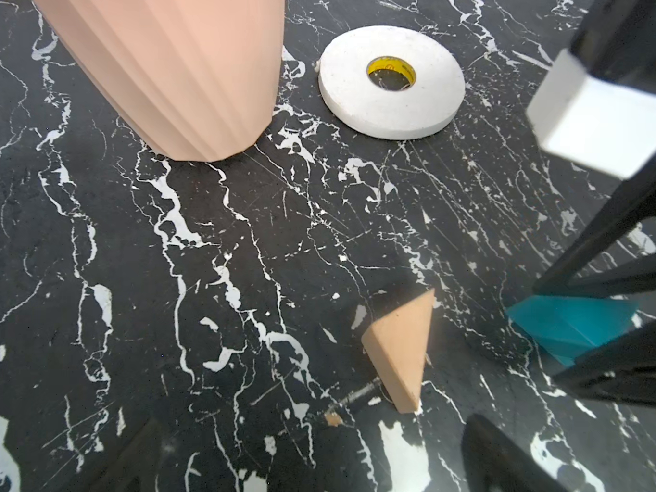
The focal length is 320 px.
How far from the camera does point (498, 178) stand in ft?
0.797

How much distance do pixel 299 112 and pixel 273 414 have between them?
8.03 inches

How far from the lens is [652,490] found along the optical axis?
0.164 meters

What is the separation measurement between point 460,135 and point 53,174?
0.983 ft

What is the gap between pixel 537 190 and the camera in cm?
24.1

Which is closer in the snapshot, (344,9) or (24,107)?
(24,107)

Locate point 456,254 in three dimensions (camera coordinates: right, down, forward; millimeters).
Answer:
(82, 5, 213)

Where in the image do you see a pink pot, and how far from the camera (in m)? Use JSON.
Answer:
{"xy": [170, 59], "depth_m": 0.150}

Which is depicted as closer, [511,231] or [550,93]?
[550,93]

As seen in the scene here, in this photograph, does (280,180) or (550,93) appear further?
(280,180)

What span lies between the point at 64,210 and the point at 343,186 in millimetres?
187

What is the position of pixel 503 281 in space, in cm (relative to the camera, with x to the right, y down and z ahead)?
(10.9, 2.1, 20.7)

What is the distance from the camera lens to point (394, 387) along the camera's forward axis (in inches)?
6.32

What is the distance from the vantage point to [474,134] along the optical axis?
0.261 metres

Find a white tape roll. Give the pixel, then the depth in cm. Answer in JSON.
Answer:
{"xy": [391, 81], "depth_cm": 28.2}

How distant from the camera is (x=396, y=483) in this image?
156 millimetres

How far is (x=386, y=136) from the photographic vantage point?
0.248 metres

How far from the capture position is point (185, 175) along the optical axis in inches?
8.85

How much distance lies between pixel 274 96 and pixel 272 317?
0.143 m

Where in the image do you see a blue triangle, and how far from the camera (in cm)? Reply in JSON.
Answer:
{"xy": [571, 326], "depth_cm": 15.8}
